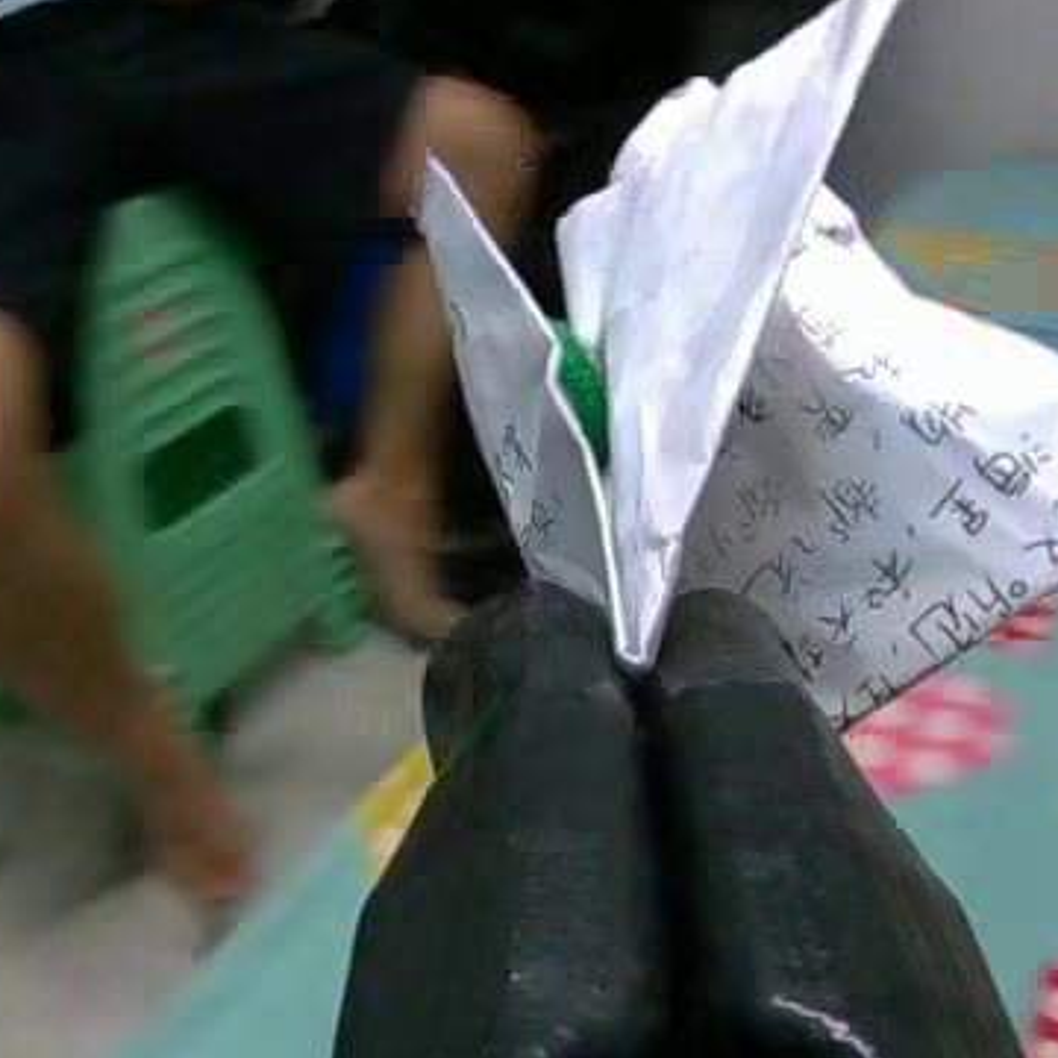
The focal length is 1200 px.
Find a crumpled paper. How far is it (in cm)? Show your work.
Position in the image: (786, 451)
Endpoints: (638, 129), (965, 649)
Size in pixels = √((965 − 638)² + (649 − 129)²) = 614 px
Actual size ≈ 5.8 cm
Distance from the camera = focal length × actual size / size in pixels = 1200 × 5.8 / 614 = 11.3 cm
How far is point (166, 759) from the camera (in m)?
0.994
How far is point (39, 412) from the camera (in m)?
0.837
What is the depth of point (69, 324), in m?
0.892
